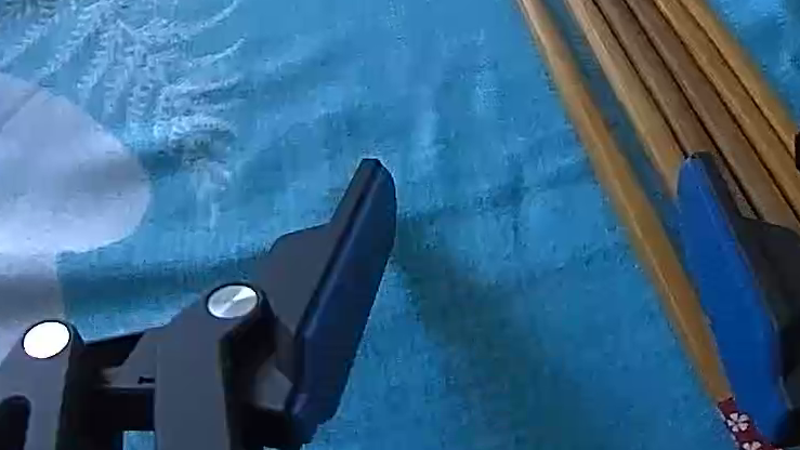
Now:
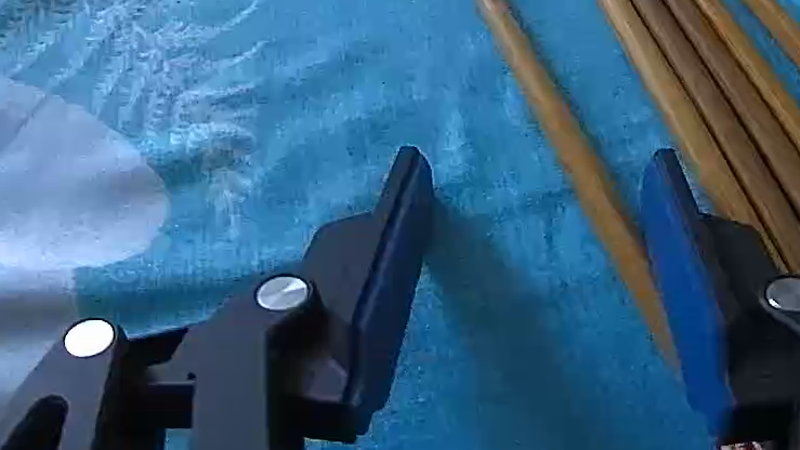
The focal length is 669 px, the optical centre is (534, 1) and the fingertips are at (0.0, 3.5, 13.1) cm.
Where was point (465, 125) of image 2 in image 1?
[438, 121]
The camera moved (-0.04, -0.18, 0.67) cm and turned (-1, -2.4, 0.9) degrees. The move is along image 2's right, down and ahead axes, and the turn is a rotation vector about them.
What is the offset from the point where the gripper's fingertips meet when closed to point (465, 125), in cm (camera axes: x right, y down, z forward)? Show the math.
Same point in image 1: (438, 121)
Lens distortion: small
With the camera's turn undone = (438, 121) rotated by (1, 2.4, -0.9) degrees = (468, 110)
Disparity in y = 110 - 125 = -15 px
Pixels from centre = 110 - 1 = 109 px
Depth = (focal length * move down - pixels from centre * move ahead) / disparity = (669 * (-0.18) - 109 * 0.67) / (-15) = (-120.42 - 73.03) / (-15) = -193.45 / (-15) = 12.9 cm
Right of the camera = (x - centre x) * depth / focal length = (465 - 534) * 12.9 / 669 = -1.3 cm
Down from the camera = (y - centre y) * depth / focal length = (125 - 1) * 12.9 / 669 = 2.4 cm
Offset = (right, down, depth) - fingertips = (-1.3, 2.4, 12.9) - (0.0, 3.5, 13.1) = (-1.3, -1.1, -0.2) cm
Between the fingers? maybe
